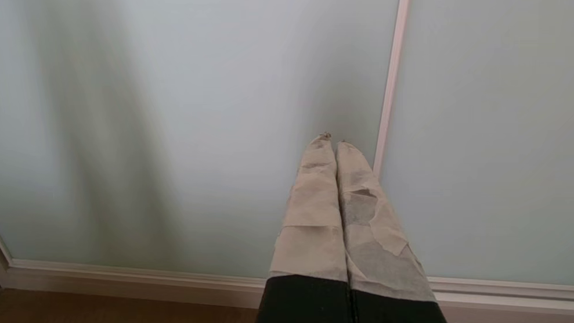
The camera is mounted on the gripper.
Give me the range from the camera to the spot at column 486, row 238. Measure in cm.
~68.8 centimetres
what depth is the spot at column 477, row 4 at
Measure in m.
~0.482 metres
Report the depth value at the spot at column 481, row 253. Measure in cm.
~71.1 centimetres
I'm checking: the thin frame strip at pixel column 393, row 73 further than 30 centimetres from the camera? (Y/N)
Y
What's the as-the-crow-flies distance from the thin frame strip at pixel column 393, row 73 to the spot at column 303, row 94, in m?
~0.135 metres
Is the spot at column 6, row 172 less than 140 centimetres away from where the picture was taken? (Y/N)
Y
